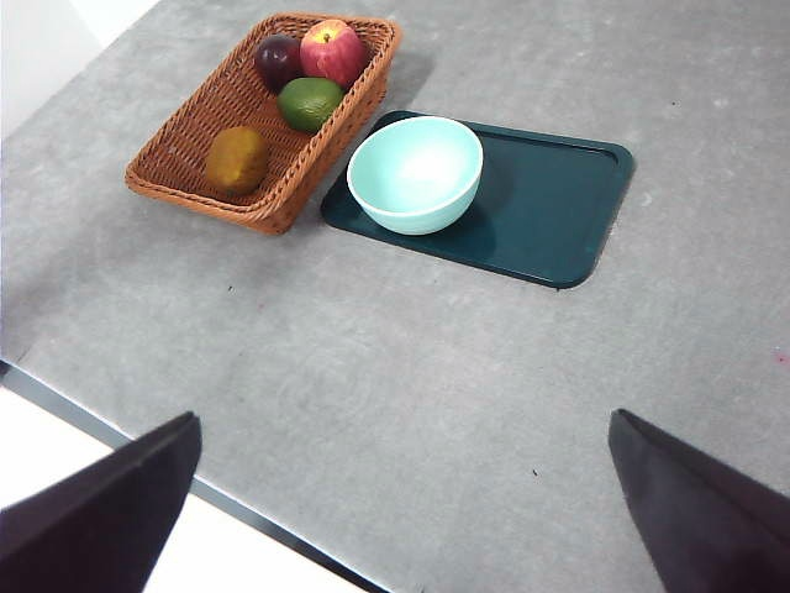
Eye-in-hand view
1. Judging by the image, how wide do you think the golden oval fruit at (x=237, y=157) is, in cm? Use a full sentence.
To fit around the golden oval fruit at (x=237, y=157), the fingers should spread 6.0 cm.
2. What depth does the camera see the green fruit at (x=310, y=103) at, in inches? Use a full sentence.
Seen from the camera, the green fruit at (x=310, y=103) lies at a depth of 22.4 in.
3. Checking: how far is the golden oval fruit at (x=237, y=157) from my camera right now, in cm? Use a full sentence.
The estimated depth of the golden oval fruit at (x=237, y=157) from the camera is 54.2 cm.
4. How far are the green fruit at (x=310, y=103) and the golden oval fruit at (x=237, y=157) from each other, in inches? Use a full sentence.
The actual distance between the green fruit at (x=310, y=103) and the golden oval fruit at (x=237, y=157) is close to 3.7 in.
